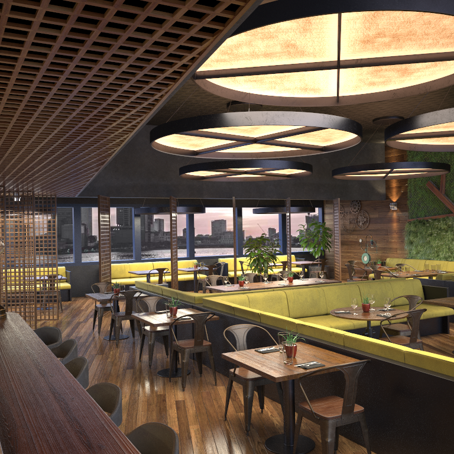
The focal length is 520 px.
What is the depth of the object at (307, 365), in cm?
432.1
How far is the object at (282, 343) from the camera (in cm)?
478.2
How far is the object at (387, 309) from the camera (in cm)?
708.9
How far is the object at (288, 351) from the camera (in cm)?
439.4
